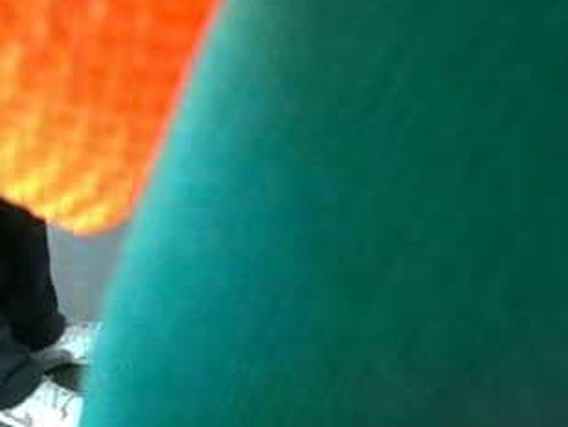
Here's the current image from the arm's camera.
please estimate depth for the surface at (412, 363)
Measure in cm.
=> I'd say 4.6 cm.
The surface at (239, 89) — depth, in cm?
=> Depth: 4.2 cm.
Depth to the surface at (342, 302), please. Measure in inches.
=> I'd say 1.7 in.
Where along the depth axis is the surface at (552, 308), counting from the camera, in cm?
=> Around 4.6 cm.
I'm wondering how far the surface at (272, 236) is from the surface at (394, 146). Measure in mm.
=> Around 9 mm, point to point.
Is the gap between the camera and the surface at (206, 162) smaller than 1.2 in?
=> No
